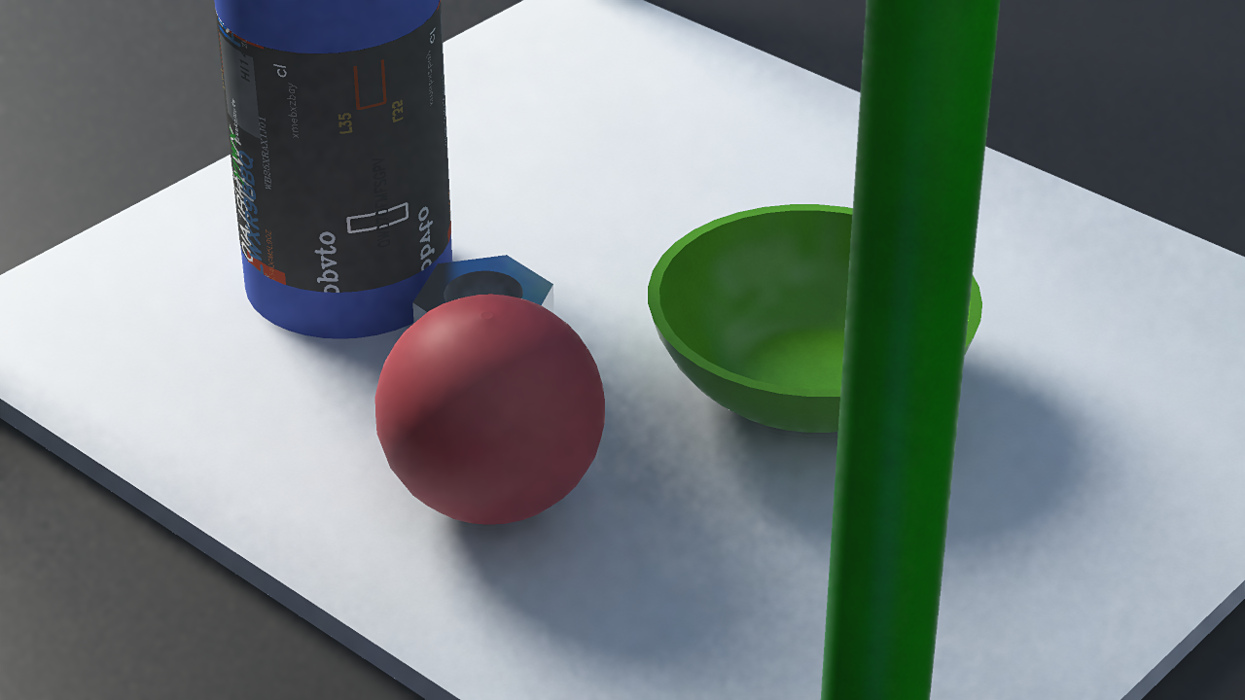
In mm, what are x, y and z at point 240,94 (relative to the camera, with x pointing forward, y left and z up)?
(639, 96, 64)

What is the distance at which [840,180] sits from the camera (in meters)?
0.735

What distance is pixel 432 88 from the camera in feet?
2.123

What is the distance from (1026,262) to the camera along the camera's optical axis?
70.2 centimetres

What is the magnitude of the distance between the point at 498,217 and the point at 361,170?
3.27 inches

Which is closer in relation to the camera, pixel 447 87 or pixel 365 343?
pixel 365 343

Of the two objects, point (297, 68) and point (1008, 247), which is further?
point (1008, 247)

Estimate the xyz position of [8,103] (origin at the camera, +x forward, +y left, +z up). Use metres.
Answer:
(0.783, 0.189, 0.076)

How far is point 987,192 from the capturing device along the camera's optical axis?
0.730m

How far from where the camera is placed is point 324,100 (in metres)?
0.629

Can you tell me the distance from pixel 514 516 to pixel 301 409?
0.081 metres

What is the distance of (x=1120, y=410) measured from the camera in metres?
0.648

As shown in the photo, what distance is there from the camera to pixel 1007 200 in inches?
28.60

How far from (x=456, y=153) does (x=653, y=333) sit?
0.106m

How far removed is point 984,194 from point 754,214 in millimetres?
91

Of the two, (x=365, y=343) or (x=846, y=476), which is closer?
(x=846, y=476)

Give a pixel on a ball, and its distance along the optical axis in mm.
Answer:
(489, 409), 576 mm

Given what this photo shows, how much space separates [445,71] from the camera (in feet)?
2.575
